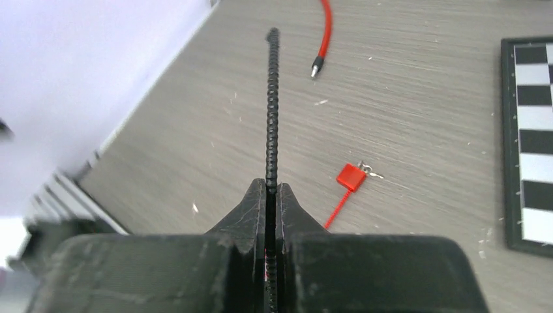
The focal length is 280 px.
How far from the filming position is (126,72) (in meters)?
0.715

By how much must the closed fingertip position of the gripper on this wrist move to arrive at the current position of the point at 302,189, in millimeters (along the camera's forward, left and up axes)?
(297, -41, -34)

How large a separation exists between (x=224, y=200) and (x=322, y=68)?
0.310m

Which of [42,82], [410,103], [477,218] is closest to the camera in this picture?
[477,218]

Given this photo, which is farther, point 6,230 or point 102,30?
point 102,30

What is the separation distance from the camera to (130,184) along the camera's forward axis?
1.889 ft

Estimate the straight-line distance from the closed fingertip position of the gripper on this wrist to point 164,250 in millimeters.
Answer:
117

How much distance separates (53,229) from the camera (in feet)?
1.281

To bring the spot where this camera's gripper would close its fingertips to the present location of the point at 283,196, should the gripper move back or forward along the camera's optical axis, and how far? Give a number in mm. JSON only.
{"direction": "back", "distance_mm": 30}

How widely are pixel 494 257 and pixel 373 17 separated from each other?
467mm

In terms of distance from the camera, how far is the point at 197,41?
725mm

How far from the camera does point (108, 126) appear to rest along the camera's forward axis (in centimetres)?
72.8

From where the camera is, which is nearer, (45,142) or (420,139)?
(420,139)

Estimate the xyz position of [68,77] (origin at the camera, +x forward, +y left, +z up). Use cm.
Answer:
(61.7, 46.3, 17.7)

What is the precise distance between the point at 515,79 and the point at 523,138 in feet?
0.313

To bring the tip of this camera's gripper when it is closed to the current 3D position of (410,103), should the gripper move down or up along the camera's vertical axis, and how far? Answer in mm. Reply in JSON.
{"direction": "up", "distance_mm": 104}

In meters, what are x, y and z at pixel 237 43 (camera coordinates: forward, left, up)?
(0.668, 0.096, 0.271)

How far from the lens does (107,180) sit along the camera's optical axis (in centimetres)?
60.2

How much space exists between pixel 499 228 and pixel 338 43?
0.413 m

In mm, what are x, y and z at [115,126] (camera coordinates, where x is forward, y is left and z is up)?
(741, 431, 83)

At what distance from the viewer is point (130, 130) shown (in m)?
0.654

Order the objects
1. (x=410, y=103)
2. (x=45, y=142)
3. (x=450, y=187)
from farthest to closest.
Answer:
(x=45, y=142) > (x=410, y=103) > (x=450, y=187)

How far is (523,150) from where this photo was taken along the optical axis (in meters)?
0.350

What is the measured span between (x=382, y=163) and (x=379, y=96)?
0.413ft

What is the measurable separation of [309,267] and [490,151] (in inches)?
17.71

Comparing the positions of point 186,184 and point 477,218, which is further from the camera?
point 186,184

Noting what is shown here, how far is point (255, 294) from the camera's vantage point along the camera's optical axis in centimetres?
6.1
